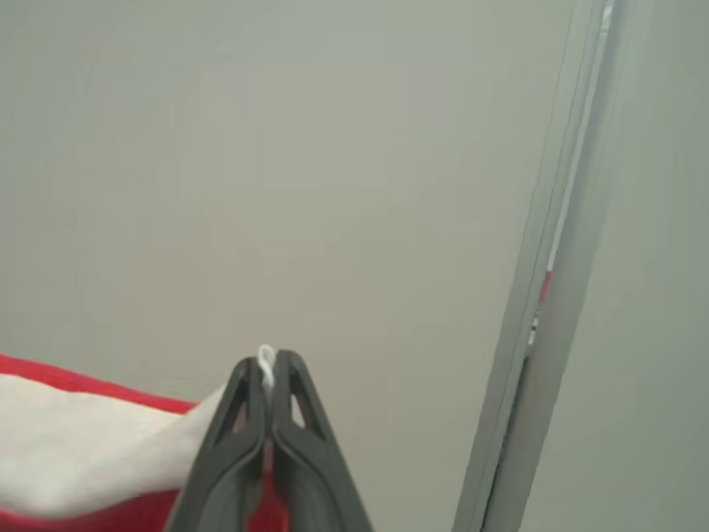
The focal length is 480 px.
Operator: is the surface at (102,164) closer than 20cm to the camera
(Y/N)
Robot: N
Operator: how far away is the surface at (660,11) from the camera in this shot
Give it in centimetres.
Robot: Around 46.8cm.
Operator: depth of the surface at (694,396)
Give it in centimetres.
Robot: It's roughly 50.0cm from the lens.
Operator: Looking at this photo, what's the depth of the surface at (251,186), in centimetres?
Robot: The camera is 47.0cm from the surface at (251,186).
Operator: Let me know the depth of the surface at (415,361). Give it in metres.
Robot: It's roughly 0.475m from the lens.
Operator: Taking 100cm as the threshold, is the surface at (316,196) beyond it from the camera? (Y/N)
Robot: N
